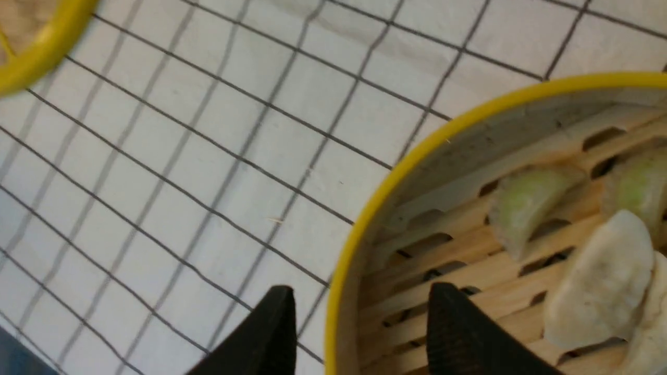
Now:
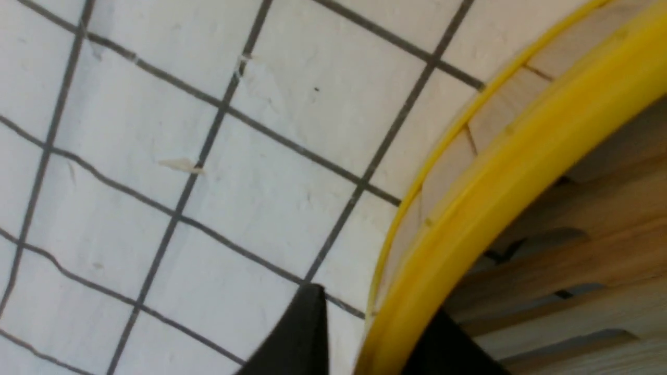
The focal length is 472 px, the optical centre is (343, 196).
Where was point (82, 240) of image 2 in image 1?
[216, 259]
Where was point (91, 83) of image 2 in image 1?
[239, 179]
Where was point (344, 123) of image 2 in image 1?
[352, 198]
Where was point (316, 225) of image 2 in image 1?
[335, 251]
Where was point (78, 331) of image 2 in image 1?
[200, 316]
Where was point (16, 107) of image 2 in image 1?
[201, 190]
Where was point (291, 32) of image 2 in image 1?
[331, 157]
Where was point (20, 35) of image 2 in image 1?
[212, 157]
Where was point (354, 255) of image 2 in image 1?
hidden
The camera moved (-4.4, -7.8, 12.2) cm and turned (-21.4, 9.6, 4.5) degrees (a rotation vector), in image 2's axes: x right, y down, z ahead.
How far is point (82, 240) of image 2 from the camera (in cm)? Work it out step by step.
In image 1: (216, 259)
Lens distortion: small
Without the rotation = (216, 259) rotated by (21.4, -9.6, -4.5) degrees = (121, 92)
Shift in y = 92 - 240 = -148 px
Pixels from centre = 92 - 196 = -104 px
Depth = (focal length * move down - pixels from centre * move ahead) / shift = (472 * (-7.8) - (-104) * 12.2) / (-148) = (-3681.6 - (-1268.8)) / (-148) = -2412.8 / (-148) = 16.3 cm
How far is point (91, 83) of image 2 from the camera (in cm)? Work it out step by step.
In image 1: (239, 179)
Lens distortion: small
Without the rotation = (239, 179) rotated by (21.4, -9.6, -4.5) degrees = (129, -2)
Shift in y = -2 - 83 = -85 px
Pixels from centre = -2 - 196 = -198 px
Depth = (focal length * move down - pixels from centre * move ahead) / shift = (472 * (-7.8) - (-198) * 12.2) / (-85) = (-3681.6 - (-2415.6)) / (-85) = -1266 / (-85) = 14.9 cm
